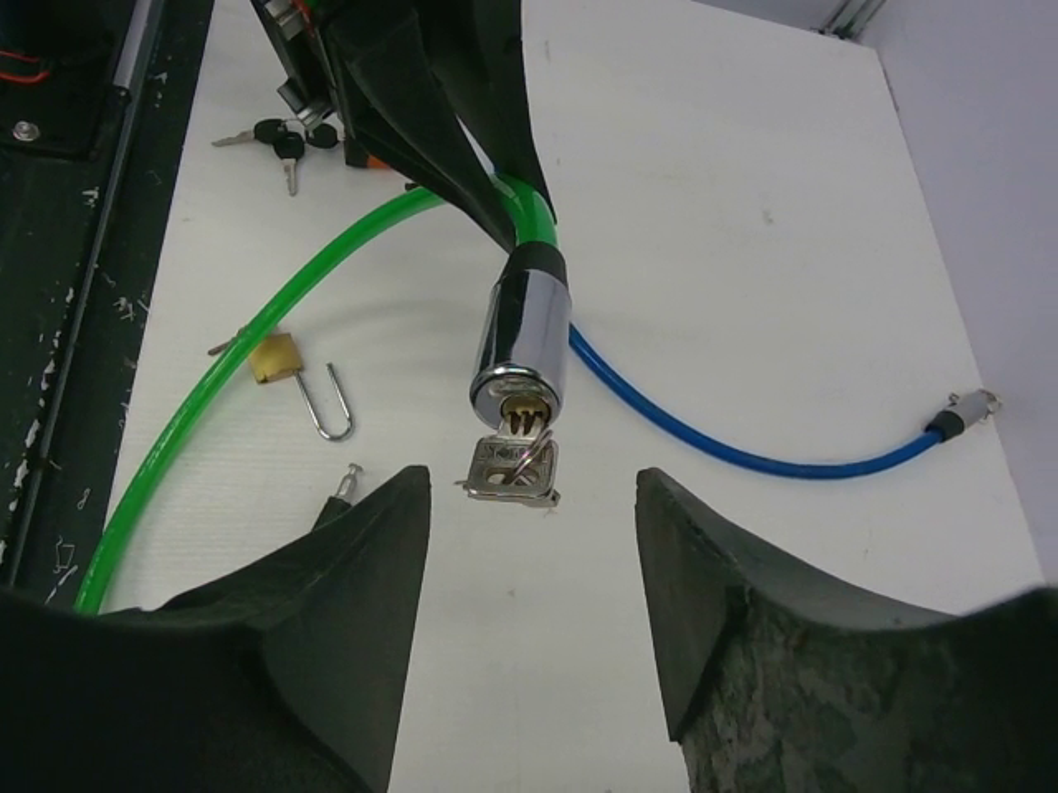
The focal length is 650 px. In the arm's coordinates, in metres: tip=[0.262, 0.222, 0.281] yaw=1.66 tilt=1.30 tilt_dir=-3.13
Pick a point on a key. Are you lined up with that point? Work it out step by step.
Key: at (288, 147)
Where the gripper would land if it went straight down: (531, 484)
Error right in the picture ≈ -0.119 m
Error up in the picture ≈ 0.324 m
Picture right, in the arm's axes = (cos(yaw), sin(yaw)) = (cos(1.66), sin(1.66)) = (-0.089, 0.996)
Picture up, in the arm's axes = (-sin(yaw), cos(yaw)) = (-0.996, -0.089)
Move = error right · picture right + error up · picture up = -0.119 · (-0.089, 0.996) + 0.324 · (-0.996, -0.089) = (-0.312, -0.147) m
Goal = tip + move = (0.262, 0.222) + (-0.312, -0.147) = (-0.050, 0.075) m
Length of the move = √((-0.312)² + (-0.147)²) = 0.345 m
Lined up (within 0.02 m)? 0.345 ≥ 0.02, so no
